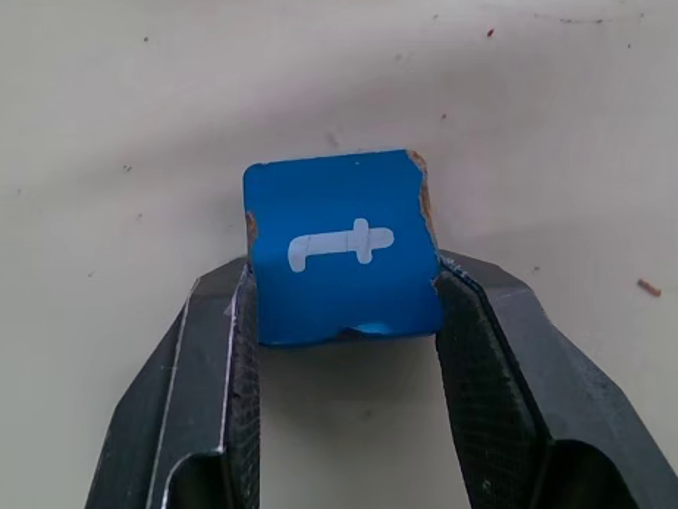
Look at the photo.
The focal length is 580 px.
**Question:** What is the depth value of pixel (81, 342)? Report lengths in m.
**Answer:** 0.101 m.

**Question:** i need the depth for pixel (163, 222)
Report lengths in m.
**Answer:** 0.108 m.

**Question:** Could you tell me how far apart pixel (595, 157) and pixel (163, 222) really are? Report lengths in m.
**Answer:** 0.087 m.

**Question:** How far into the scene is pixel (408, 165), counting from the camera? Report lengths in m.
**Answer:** 0.100 m.

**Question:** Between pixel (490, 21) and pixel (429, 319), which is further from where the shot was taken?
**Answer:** Pixel (490, 21).

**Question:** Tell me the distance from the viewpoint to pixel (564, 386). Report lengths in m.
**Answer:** 0.066 m.

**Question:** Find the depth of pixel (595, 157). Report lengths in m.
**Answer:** 0.120 m.

